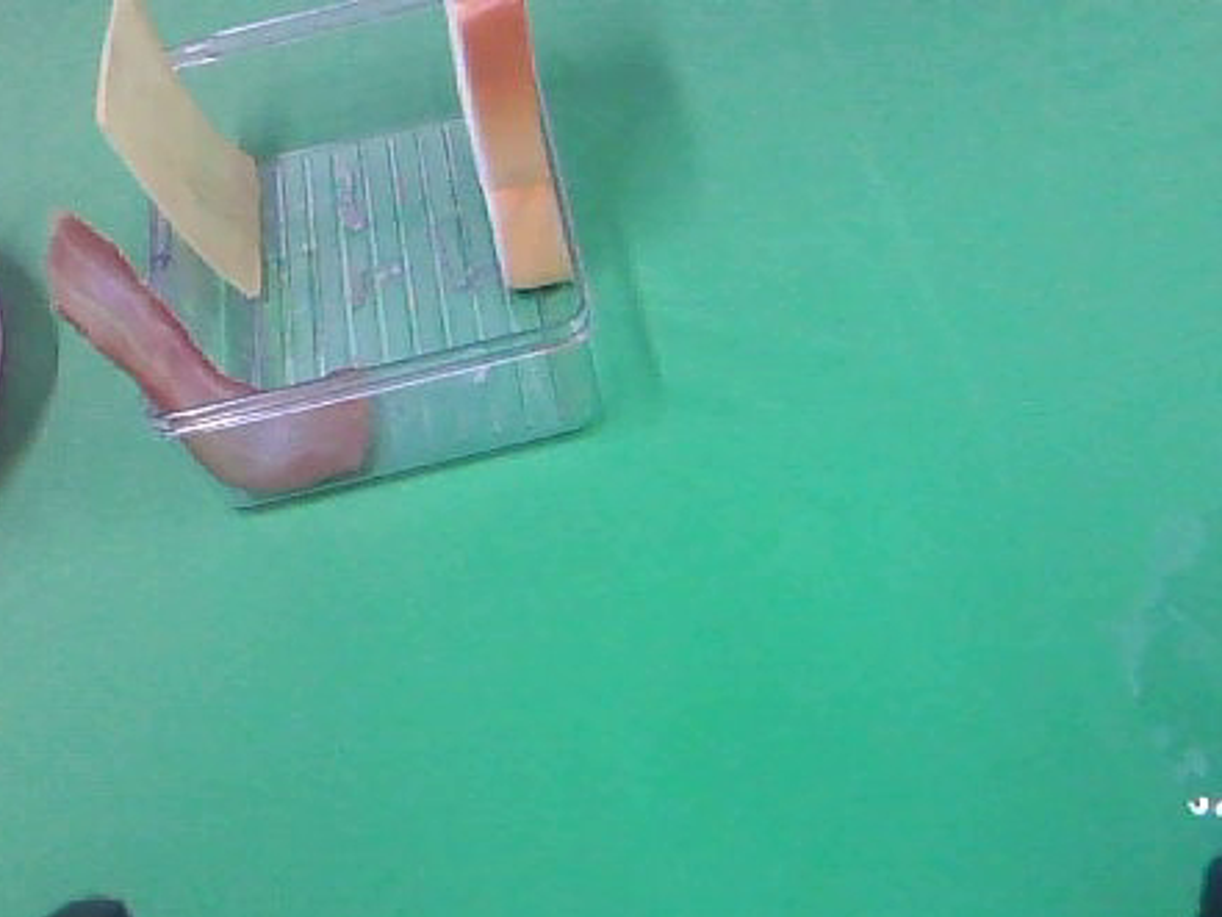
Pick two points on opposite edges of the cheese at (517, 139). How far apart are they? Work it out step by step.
Physical size: about 2.1 cm
Edge pixels: (475, 147), (543, 135)
Size in the image = sqrt((543 - 475)^2 + (147 - 135)^2) = 69 px
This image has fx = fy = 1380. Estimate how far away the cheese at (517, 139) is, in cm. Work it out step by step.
Depth = focal length * physical size / size in the image = 1380 * 2.1 / 69 = 42.0 cm
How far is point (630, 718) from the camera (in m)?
0.37
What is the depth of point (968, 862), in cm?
33.9
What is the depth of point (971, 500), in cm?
39.9
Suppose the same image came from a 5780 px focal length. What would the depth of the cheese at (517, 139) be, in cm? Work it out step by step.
Depth = focal length * physical size / size in the image = 5780 * 2.1 / 69 = 175.9 cm
